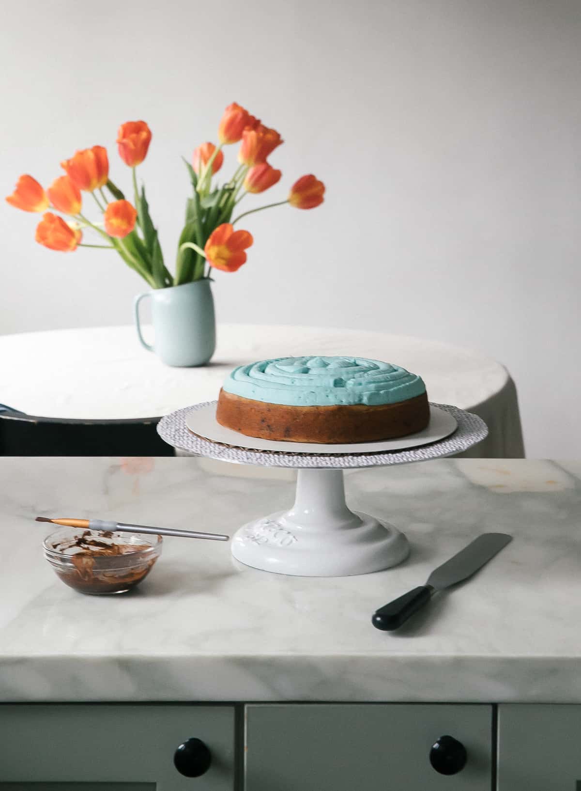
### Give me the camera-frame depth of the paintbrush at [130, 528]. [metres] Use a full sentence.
The paintbrush at [130, 528] has a depth from the camera of 1.258 metres.

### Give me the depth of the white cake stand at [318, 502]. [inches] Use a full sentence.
The camera is separated from the white cake stand at [318, 502] by 51.7 inches.

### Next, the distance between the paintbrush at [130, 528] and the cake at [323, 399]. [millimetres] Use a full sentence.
The paintbrush at [130, 528] and the cake at [323, 399] are 210 millimetres apart.

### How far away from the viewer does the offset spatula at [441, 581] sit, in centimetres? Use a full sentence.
Along the camera's viewing axis, the offset spatula at [441, 581] is 126.0 centimetres out.

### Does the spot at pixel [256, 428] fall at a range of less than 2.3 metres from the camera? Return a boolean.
True

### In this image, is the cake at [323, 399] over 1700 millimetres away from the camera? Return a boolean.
False

